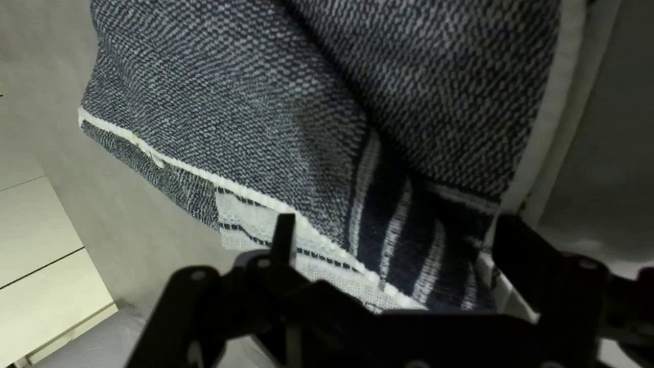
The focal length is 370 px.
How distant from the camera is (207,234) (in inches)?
14.00

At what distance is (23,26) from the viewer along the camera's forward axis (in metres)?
0.435

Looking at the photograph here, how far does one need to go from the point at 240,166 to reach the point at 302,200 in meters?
0.049

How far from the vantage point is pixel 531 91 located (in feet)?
0.425

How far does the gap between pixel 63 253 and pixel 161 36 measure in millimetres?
1880

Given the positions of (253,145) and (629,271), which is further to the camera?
(253,145)

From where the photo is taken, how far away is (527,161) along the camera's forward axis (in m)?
0.141

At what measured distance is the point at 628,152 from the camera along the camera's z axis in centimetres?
13.4

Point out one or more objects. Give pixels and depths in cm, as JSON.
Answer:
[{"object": "towel", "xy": [240, 112], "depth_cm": 20.9}]

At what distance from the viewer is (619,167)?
0.137m

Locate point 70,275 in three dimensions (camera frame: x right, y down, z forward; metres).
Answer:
(-1.170, 0.408, 1.711)

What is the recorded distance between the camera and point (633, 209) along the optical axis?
5.52 inches

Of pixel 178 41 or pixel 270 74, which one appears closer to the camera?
pixel 270 74

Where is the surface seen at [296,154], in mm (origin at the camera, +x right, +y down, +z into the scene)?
(-16, -16, 194)

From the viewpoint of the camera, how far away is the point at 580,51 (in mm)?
126

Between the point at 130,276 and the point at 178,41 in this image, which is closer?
the point at 178,41

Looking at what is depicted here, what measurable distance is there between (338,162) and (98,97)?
0.848 ft

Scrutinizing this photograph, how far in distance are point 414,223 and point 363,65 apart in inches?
2.81
